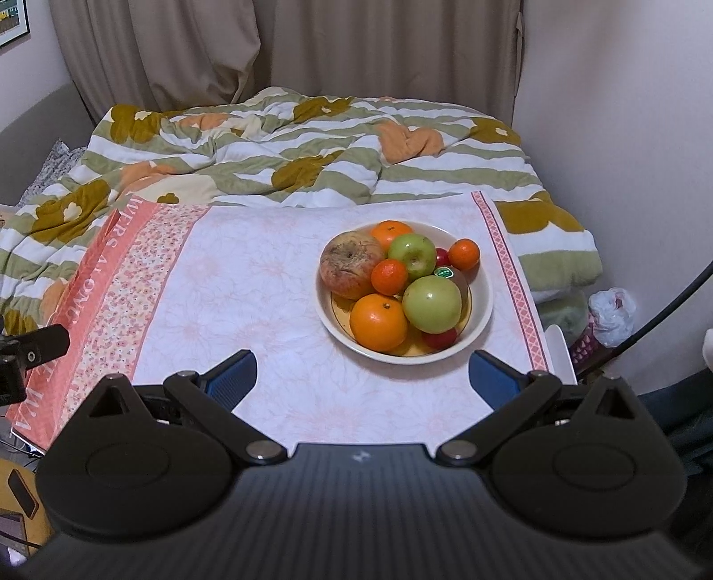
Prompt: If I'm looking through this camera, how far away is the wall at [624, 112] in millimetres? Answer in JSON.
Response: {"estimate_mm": 591}

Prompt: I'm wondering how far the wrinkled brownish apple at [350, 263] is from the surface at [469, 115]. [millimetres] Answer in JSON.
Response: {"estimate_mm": 1110}

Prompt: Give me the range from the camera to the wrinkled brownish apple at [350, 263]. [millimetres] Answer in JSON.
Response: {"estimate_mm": 337}

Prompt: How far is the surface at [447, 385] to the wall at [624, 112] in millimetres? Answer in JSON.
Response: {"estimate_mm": 862}

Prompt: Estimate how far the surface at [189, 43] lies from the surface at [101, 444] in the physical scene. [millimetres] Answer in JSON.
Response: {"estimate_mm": 1586}

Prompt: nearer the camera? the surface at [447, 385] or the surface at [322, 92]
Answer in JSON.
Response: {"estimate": "surface at [447, 385]"}

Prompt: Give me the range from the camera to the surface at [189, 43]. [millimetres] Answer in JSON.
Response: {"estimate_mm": 1039}

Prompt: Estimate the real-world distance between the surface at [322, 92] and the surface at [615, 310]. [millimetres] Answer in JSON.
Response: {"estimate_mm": 1470}

